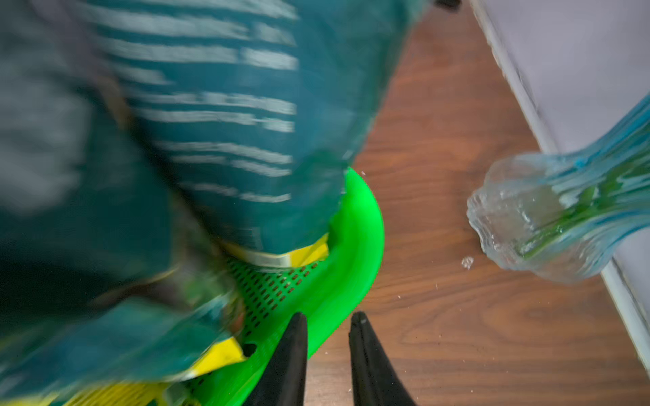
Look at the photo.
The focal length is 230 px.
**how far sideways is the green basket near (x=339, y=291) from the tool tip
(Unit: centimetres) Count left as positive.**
-0.9

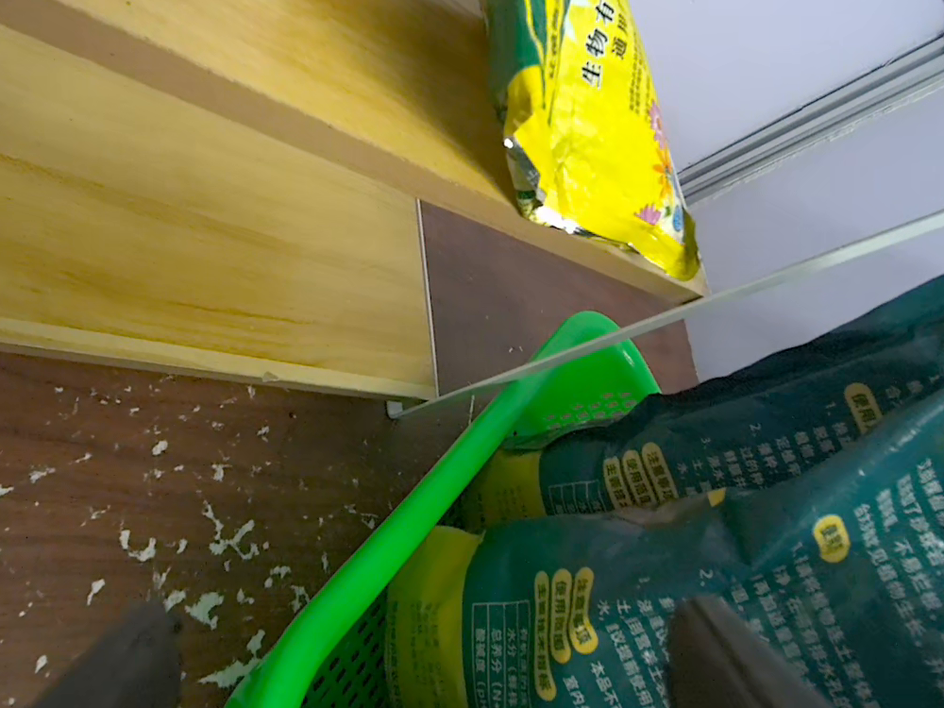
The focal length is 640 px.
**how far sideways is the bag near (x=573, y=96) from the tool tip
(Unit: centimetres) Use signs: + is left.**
-4.6

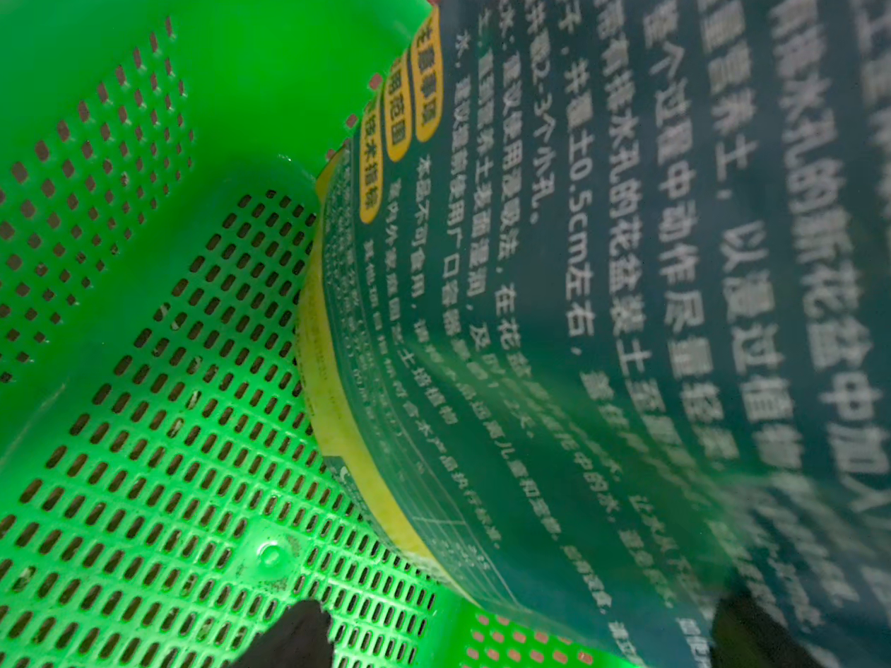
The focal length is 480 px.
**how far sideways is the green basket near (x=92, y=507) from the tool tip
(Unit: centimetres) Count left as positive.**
15.4

